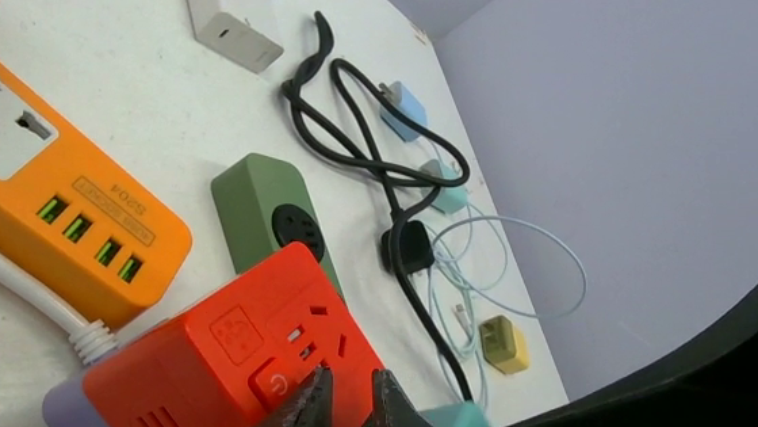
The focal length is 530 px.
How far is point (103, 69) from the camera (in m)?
0.26
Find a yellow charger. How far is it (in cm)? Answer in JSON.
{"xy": [504, 343], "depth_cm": 47.8}
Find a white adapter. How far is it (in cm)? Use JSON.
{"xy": [232, 19], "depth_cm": 31.9}
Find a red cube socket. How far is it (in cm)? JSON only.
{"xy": [226, 366], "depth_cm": 13.0}
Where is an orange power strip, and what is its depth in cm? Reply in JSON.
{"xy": [45, 182], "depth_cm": 17.5}
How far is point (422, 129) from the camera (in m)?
0.49
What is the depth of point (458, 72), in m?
0.82
